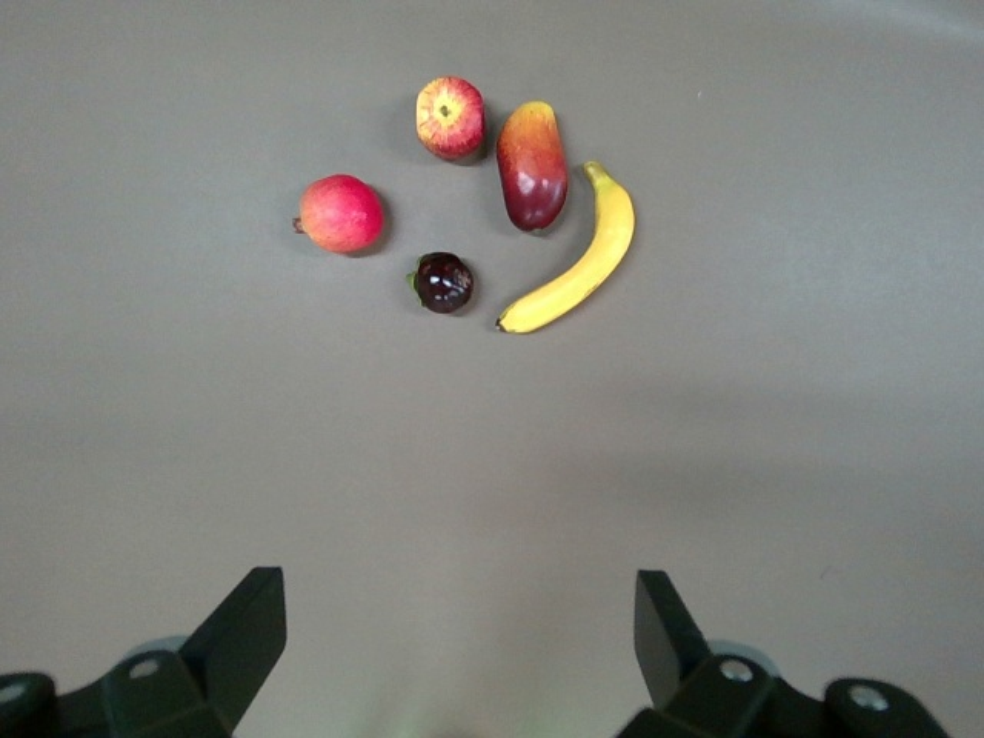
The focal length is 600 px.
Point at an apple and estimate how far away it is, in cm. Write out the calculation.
Location: (449, 103)
Endpoints: (451, 77), (451, 160)
Span in pixels = 160 − 77 = 83 px
Physical span ≈ 7.3 cm
Depth = focal length × physical span / span in pixels = 600 × 7.3 / 83 = 52.8 cm
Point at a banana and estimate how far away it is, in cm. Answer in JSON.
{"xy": [565, 291], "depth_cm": 58.8}
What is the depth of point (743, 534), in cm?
65.2
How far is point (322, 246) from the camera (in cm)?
59.1
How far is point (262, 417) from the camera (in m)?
0.660
